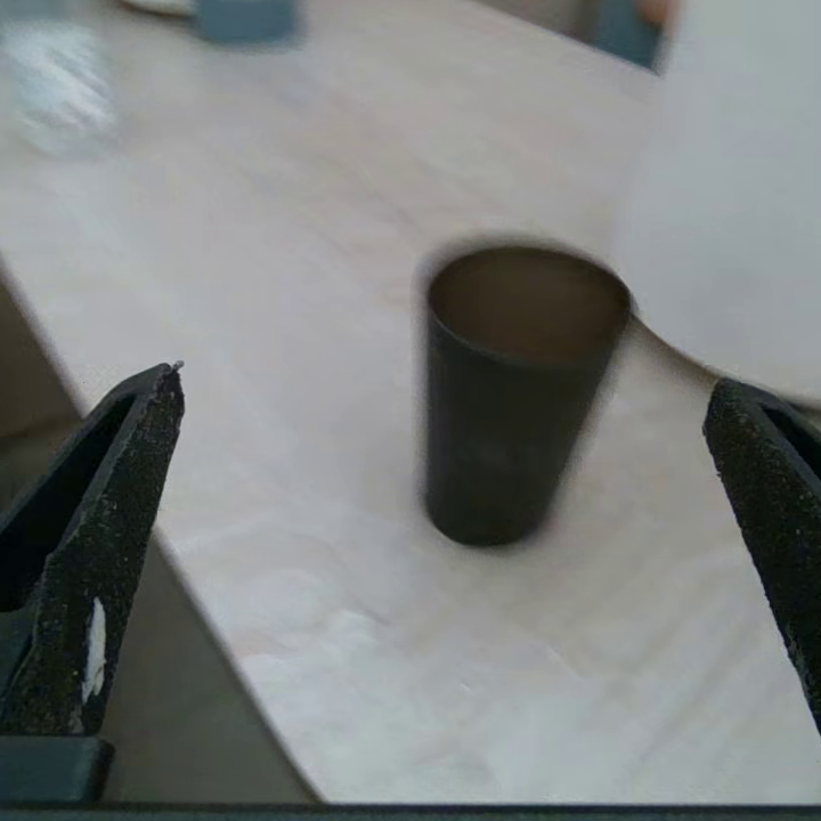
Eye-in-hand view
<question>Estimate the camera-relative 3D coordinates of the cup. Units: m. Axes: x right, y up, z backward.</question>
<answer>(0.059, 0.048, -0.302)</answer>
